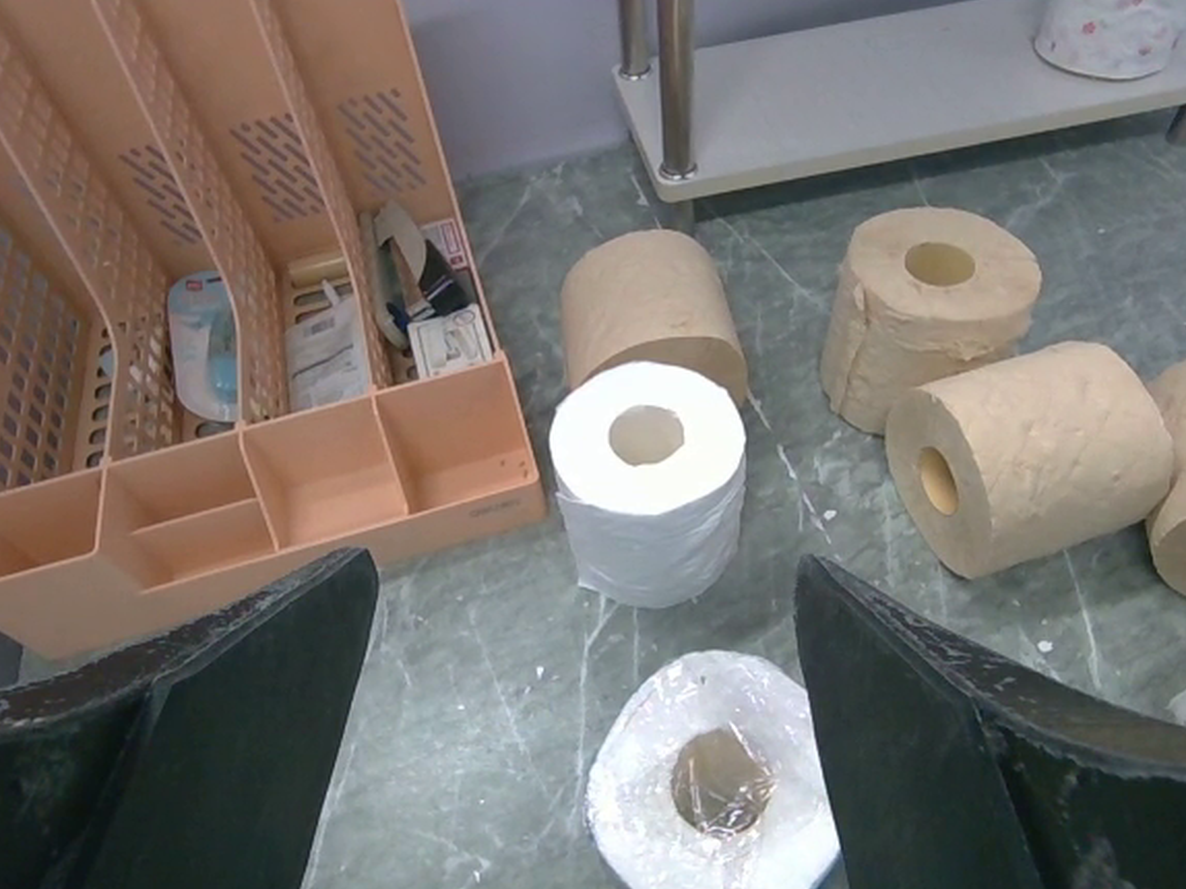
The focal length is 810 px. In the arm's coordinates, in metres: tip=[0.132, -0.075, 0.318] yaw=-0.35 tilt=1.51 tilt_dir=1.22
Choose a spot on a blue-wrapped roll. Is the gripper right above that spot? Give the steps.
Blue-wrapped roll: at (718, 821)
Spot straight below the gripper: (658, 835)
Error right in the image ≈ 0.023 m
Error up in the image ≈ 0.005 m
Image right, in the arm's axes = (cos(yaw), sin(yaw)) = (cos(-0.35), sin(-0.35)) = (0.939, -0.343)
Image up, in the arm's axes = (-sin(yaw), cos(yaw)) = (0.343, 0.939)
Move = error right · image right + error up · image up = 0.023 · (0.939, -0.343) + 0.005 · (0.343, 0.939) = (0.023, -0.003) m
Goal = tip + move = (0.132, -0.075) + (0.023, -0.003) = (0.155, -0.078) m
Distance to move = √(0.023² + (-0.003)²) = 0.023 m
Lined up (within 0.02 m)? 0.023 ≥ 0.02, so no
